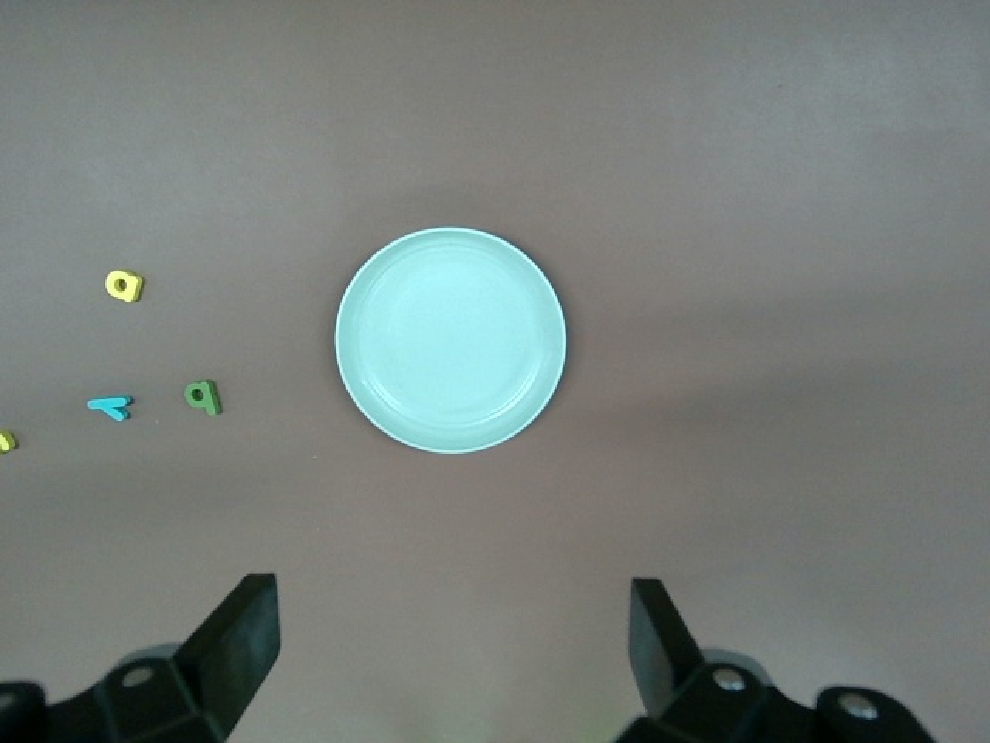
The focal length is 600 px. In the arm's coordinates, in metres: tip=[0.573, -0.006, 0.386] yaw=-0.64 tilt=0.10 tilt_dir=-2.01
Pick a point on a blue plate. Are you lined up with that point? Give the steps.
Blue plate: pixel (452, 336)
Where the gripper would land: (473, 348)
Offset right in the image ≈ -0.019 m
Offset up in the image ≈ 0.010 m
Image right, in the arm's axes = (cos(yaw), sin(yaw)) = (cos(-0.64), sin(-0.64)) = (0.802, -0.597)
Image up, in the arm's axes = (-sin(yaw), cos(yaw)) = (0.597, 0.802)
Move = offset right × image right + offset up × image up = -0.019 × (0.802, -0.597) + 0.010 × (0.597, 0.802) = (-0.009, 0.019) m
Goal = tip + move = (0.573, -0.006) + (-0.009, 0.019) = (0.564, 0.013) m
Length of the move = √((-0.009)² + 0.019²) = 0.021 m
Lined up (within 0.02 m)? 0.021 ≥ 0.02, so no
